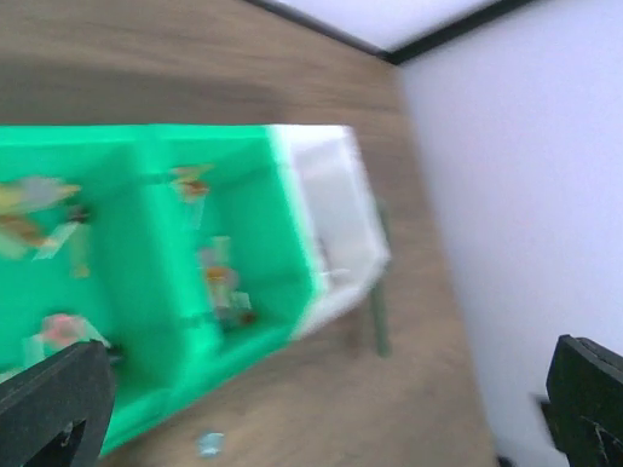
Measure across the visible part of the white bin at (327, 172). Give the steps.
Real size ≈ 18.5 cm
Opposite edges: (323, 126), (344, 312)
Size in pixels = √((344 - 323)² + (312 - 126)²) = 187 px
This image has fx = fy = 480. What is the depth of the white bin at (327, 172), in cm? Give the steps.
Depth = focal length × real size / size in pixels = 480 × 18.5 / 187 = 47.5 cm
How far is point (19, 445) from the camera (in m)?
0.068
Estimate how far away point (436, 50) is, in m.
0.851
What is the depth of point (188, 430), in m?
0.345
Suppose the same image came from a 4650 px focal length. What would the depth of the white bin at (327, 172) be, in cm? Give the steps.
Depth = focal length × real size / size in pixels = 4650 × 18.5 / 187 = 460.0 cm
